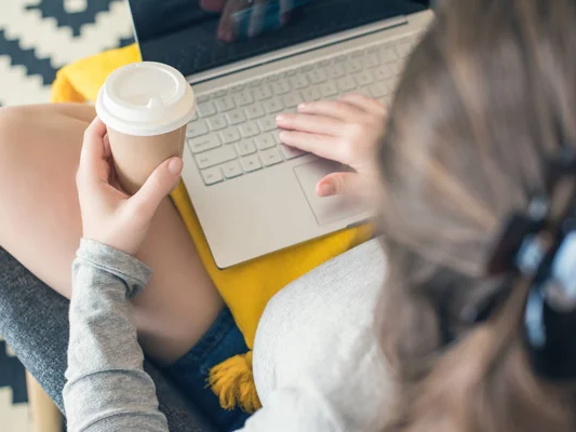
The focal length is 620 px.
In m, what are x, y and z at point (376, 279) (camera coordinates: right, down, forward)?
(0.07, 0.05, 0.50)

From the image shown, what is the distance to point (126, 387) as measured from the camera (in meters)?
0.53

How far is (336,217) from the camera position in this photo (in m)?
0.67

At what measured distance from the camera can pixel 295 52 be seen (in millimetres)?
762

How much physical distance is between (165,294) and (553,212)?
441 mm

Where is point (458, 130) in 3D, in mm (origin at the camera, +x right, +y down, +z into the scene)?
(80, -40, 291)

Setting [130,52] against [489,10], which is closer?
[489,10]

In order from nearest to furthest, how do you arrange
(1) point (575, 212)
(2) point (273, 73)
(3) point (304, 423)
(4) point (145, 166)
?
1. (1) point (575, 212)
2. (3) point (304, 423)
3. (4) point (145, 166)
4. (2) point (273, 73)

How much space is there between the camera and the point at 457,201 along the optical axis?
297 millimetres

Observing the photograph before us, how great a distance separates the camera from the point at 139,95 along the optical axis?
0.50 m

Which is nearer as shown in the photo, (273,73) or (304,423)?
(304,423)

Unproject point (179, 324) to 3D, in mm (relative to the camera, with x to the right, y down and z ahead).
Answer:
(-111, 111, 635)

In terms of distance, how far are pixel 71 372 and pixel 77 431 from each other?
5 centimetres

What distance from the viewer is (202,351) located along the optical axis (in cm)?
65

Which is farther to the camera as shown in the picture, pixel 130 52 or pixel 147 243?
pixel 130 52

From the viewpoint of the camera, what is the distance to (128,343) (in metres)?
0.56

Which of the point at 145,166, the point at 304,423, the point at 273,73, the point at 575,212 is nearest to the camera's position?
the point at 575,212

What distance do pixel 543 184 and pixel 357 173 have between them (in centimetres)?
38

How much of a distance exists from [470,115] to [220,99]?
484mm

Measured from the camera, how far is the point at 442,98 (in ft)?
0.97

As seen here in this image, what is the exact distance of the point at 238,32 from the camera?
0.72m

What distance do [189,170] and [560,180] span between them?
478 mm

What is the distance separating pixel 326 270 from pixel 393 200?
0.22 m
